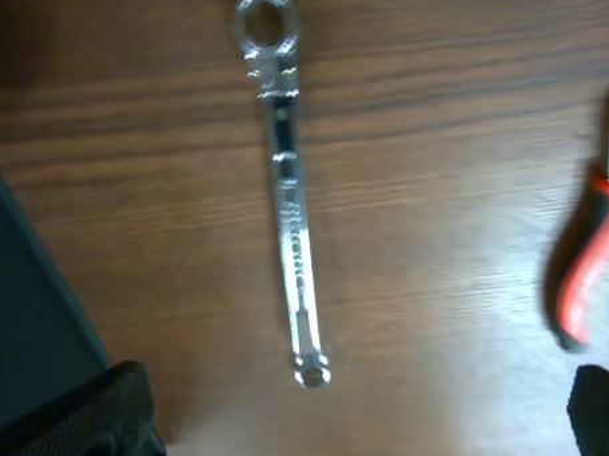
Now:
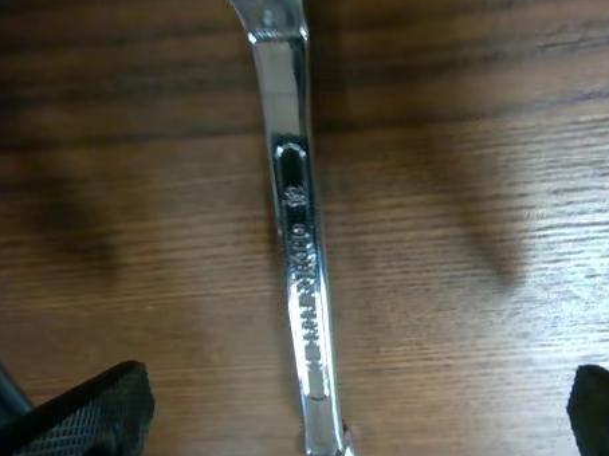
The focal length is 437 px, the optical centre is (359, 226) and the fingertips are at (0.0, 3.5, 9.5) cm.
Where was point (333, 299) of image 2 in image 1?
[310, 250]
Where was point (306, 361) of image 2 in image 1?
[296, 289]
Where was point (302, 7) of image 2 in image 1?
[295, 79]
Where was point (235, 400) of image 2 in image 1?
[243, 326]
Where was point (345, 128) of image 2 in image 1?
[318, 141]
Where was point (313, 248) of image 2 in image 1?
[299, 215]
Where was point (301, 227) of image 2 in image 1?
[291, 203]
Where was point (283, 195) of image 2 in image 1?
[280, 182]
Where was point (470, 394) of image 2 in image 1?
[404, 316]
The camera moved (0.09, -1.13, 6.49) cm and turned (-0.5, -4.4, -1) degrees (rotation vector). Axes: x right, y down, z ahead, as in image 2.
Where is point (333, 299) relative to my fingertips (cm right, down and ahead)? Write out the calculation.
Same point in image 1: (310, 250)
Lens distortion: small
Without the rotation = (310, 250) rotated by (0.5, 4.4, 1) degrees = (343, 245)
Shift in y = 245 - 299 = -54 px
Pixels from centre = 245 - 226 = 19 px
Depth = (focal length × move down - pixels from centre × move ahead) / shift = (437 × (-1.13) - 19 × 6.49) / (-54) = (-493.81 - 123.31) / (-54) = -617.12 / (-54) = 11.4 cm
Right of the camera = (x - centre x) × depth / focal length = (333 - 359) × 11.4 / 437 = -0.7 cm
Down from the camera = (y - centre y) × depth / focal length = (299 - 226) × 11.4 / 437 = 1.9 cm
From the fingertips = (right, down, depth) - fingertips = (-0.7, 1.9, 11.4) - (0.0, 3.5, 9.5) = (-0.7, -1.6, 1.9) cm
Between the fingers? no
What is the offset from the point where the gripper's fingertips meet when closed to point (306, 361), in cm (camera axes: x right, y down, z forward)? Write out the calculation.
Same point in image 1: (296, 289)
Lens distortion: small
Without the rotation = (296, 289) rotated by (0.5, 4.4, 1) degrees = (329, 284)
Shift in y = 284 - 361 = -77 px
Pixels from centre = 284 - 226 = 58 px
Depth = (focal length × move down - pixels from centre × move ahead) / shift = (437 × (-1.13) - 58 × 6.49) / (-77) = (-493.81 - 376.42) / (-77) = -870.23 / (-77) = 11.3 cm
Right of the camera = (x - centre x) × depth / focal length = (306 - 359) × 11.3 / 437 = -1.4 cm
Down from the camera = (y - centre y) × depth / focal length = (361 - 226) × 11.3 / 437 = 3.5 cm
From the fingertips = (right, down, depth) - fingertips = (-1.4, 3.5, 11.3) - (0.0, 3.5, 9.5) = (-1.4, 0.0, 1.8) cm
Between the fingers? no
